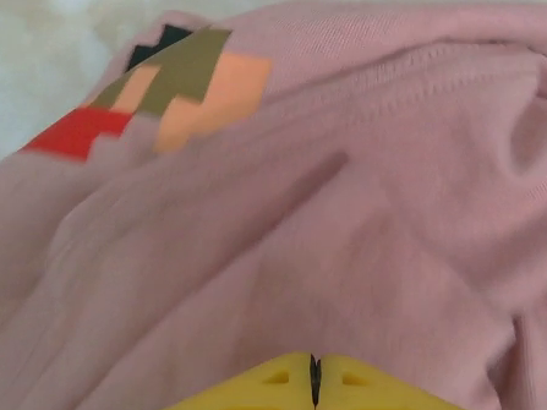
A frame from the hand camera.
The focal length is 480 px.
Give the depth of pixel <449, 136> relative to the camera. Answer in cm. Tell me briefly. Pixel <449, 136> sits 10.3 centimetres from the camera.
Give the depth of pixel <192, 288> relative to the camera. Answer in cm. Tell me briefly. Pixel <192, 288> sits 10.3 centimetres from the camera.
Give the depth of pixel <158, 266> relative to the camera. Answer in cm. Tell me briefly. Pixel <158, 266> sits 10.5 centimetres from the camera.
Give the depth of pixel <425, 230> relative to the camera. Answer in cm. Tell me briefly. Pixel <425, 230> sits 10.2 centimetres from the camera.
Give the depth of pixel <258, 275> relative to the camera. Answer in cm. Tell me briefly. Pixel <258, 275> sits 10.0 centimetres from the camera.
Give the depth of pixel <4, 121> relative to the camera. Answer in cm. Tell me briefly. Pixel <4, 121> sits 17.4 centimetres from the camera.
